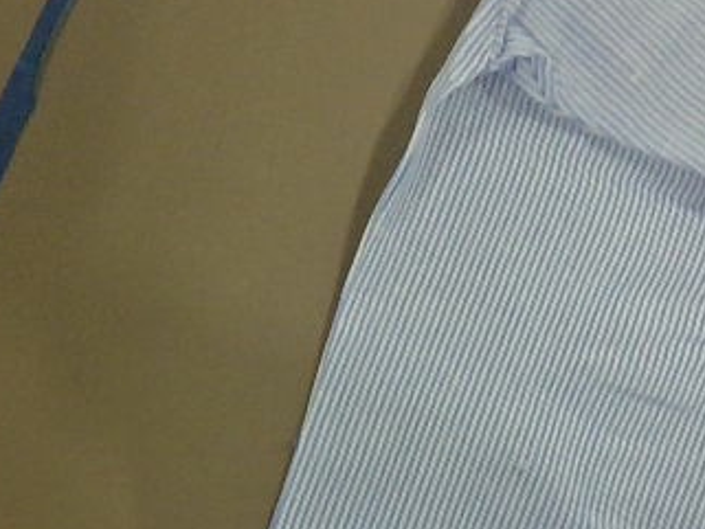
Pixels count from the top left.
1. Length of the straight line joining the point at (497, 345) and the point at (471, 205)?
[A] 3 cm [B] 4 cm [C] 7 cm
[B]
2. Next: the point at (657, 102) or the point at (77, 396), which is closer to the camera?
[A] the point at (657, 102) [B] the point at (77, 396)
[B]
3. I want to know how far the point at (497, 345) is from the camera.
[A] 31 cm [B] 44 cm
[A]
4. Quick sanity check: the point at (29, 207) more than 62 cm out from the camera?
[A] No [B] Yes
[A]
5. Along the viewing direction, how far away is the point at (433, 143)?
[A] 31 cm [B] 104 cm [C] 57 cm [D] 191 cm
[A]
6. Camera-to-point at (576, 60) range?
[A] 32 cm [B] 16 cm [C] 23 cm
[A]
